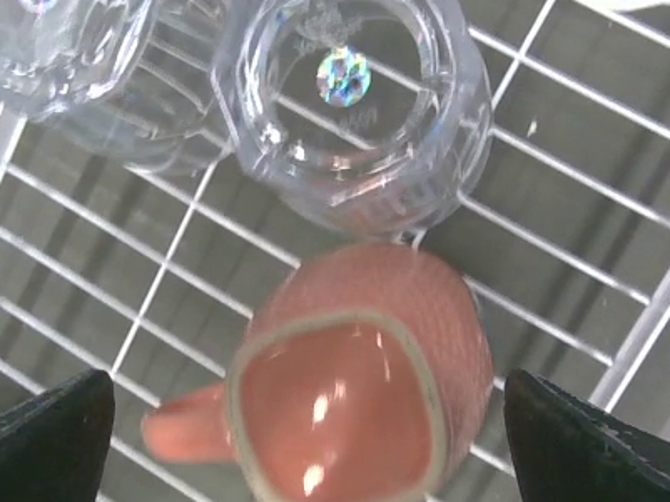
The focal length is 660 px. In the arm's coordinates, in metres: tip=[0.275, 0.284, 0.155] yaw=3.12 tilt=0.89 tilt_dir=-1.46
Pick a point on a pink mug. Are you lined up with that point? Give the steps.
Pink mug: at (358, 407)
Spot straight below the gripper: (307, 383)
Gap right in the image ≈ 0.012 m
Gap up in the image ≈ -0.005 m
Image right, in the arm's axes = (cos(yaw), sin(yaw)) = (cos(3.12), sin(3.12)) = (-1.000, 0.022)
Image up, in the arm's axes = (-sin(yaw), cos(yaw)) = (-0.022, -1.000)
Move = gap right × image right + gap up × image up = 0.012 × (-1.000, 0.022) + (-0.005) × (-0.022, -1.000) = (-0.012, 0.005) m
New position = tip + move = (0.275, 0.284) + (-0.012, 0.005) = (0.263, 0.289) m
Distance to move = √((-0.012)² + 0.005²) = 0.013 m
Lined up (within 0.02 m)? 0.013 < 0.02, so yes
